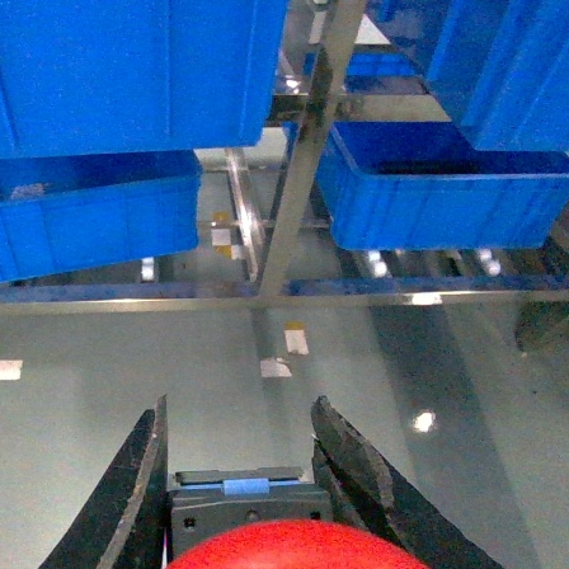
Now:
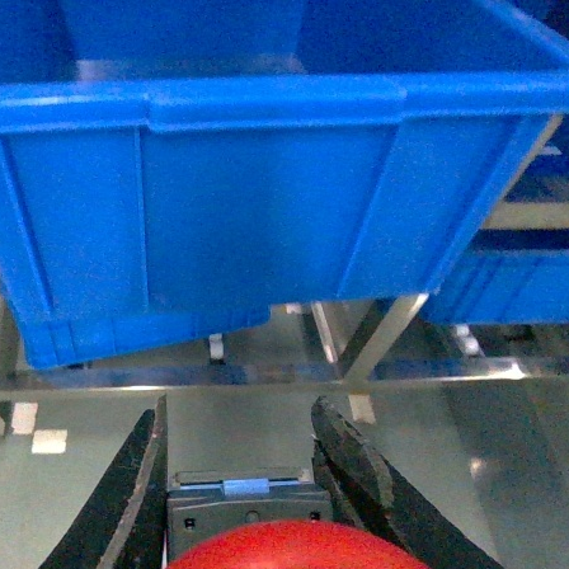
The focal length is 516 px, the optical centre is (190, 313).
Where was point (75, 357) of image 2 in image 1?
[18, 274]
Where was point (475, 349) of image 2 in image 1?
[384, 270]
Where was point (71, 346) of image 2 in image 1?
[14, 264]
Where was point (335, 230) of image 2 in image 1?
[144, 70]
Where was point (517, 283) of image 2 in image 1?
[417, 208]
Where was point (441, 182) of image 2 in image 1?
[215, 25]
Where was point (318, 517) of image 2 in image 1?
on the gripper
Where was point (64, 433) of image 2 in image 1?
[19, 363]
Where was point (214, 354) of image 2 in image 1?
[145, 275]
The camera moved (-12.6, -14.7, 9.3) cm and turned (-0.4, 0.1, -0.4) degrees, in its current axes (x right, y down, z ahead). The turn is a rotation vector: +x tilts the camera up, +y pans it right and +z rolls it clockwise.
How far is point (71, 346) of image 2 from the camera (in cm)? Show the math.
Match in image 1: (14, 264)
Lens distortion: small
Without the rotation = (14, 264) rotated by (0.4, -0.1, 0.4) degrees = (13, 259)
Parallax in y = 259 - 346 = -87 px
Pixels from centre = 259 - 313 = -54 px
Depth = (focal length · move down - pixels from centre · move ahead) / parallax = (516 · (-14.7) - (-54) · 9.3) / (-87) = (-7585.2 - (-502.2)) / (-87) = -7083 / (-87) = 81.4 cm
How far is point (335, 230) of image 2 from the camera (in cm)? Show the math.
Match in image 1: (144, 70)
Lens distortion: small
Without the rotation = (144, 70) rotated by (0.4, -0.1, 0.4) degrees = (145, 65)
Parallax in x = 145 - 335 = -190 px
Pixels from centre = 145 - 190 = -45 px
Depth = (focal length · move right - pixels from centre · move ahead) / parallax = (516 · (-12.6) - (-45) · 9.3) / (-190) = (-6501.6 - (-418.5)) / (-190) = -6083.1 / (-190) = 32.0 cm
